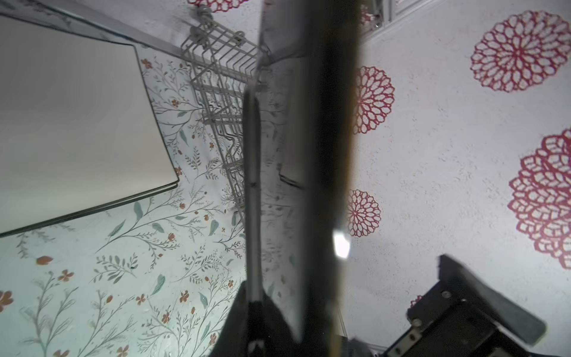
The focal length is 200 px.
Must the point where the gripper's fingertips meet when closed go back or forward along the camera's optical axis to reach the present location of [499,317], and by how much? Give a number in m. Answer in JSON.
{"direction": "forward", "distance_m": 0.053}

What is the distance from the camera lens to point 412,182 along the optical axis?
64.5 cm

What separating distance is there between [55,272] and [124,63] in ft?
0.897

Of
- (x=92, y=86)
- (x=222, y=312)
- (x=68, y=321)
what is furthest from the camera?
(x=222, y=312)

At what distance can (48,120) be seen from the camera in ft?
0.732

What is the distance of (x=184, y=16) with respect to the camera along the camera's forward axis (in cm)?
41.0

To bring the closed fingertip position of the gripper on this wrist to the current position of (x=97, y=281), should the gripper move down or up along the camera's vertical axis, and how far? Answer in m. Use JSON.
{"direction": "down", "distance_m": 0.073}

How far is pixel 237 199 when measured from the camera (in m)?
0.484

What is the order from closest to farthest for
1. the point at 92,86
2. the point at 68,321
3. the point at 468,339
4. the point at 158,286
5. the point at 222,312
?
the point at 468,339
the point at 68,321
the point at 92,86
the point at 158,286
the point at 222,312

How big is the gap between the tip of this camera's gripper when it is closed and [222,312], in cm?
36.1

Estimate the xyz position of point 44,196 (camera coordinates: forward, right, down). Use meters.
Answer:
(0.206, -0.232, 0.020)

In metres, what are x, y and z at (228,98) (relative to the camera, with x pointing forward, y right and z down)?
(0.538, -0.108, -0.198)

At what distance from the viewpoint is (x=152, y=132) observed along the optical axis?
0.319 m

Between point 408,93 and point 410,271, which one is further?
point 410,271

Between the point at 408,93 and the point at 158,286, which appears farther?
the point at 408,93

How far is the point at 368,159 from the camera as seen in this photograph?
70.3 cm

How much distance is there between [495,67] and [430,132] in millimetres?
190

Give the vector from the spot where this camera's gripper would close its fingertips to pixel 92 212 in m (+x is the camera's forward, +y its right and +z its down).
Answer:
(0.156, -0.218, -0.009)

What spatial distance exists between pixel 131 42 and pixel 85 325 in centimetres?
41.3

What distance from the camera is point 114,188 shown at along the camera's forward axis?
25.8 cm

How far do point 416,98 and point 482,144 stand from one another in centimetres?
20.6

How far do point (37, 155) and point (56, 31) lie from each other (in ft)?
0.512

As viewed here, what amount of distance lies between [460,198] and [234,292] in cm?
68.3

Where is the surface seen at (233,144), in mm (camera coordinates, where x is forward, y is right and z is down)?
(516, -91, -79)

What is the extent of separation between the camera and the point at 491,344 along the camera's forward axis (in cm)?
17.4

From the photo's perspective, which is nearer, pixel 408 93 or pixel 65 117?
pixel 65 117

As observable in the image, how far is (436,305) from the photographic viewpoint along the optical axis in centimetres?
20.1
